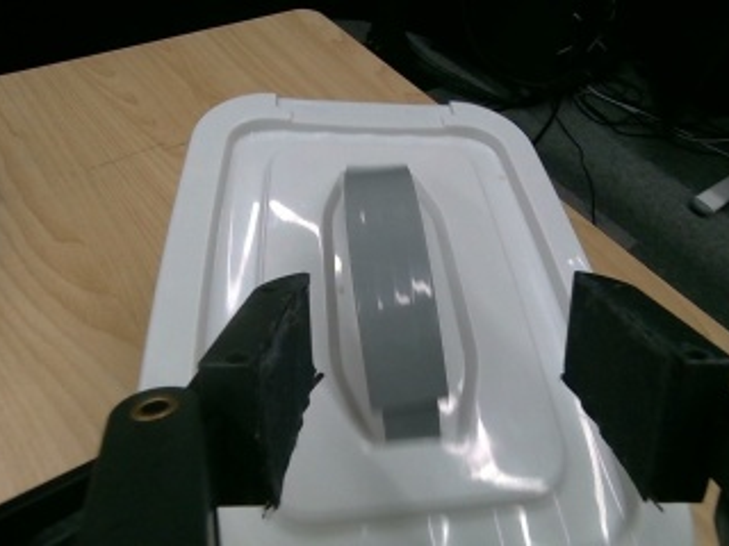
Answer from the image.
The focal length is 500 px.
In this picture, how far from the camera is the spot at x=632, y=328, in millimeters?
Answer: 76 millimeters.
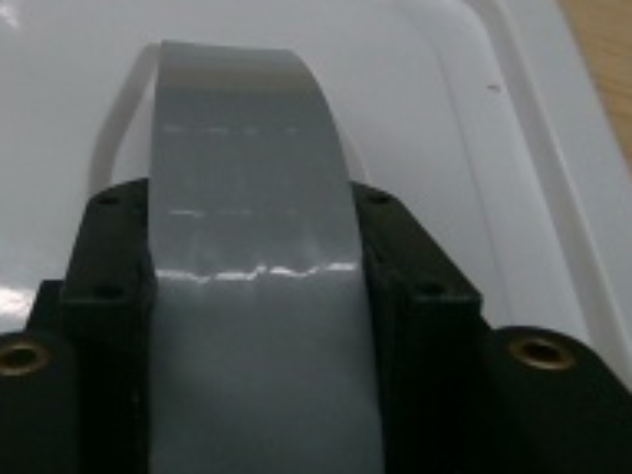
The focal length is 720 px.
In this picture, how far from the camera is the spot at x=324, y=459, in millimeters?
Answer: 76 millimeters.
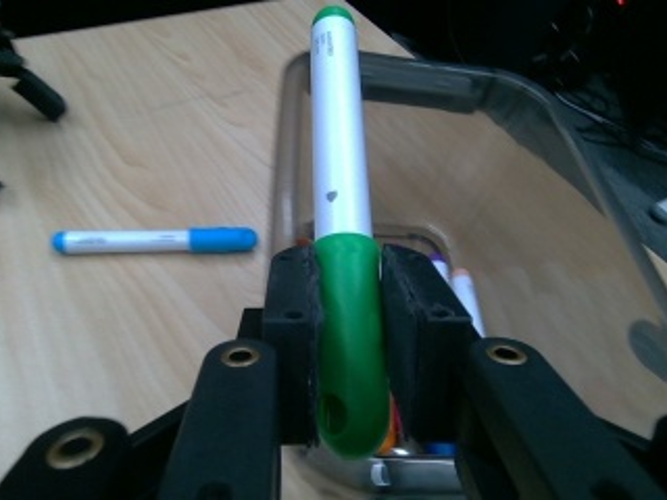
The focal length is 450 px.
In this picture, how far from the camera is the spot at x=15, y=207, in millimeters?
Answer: 312 millimeters.
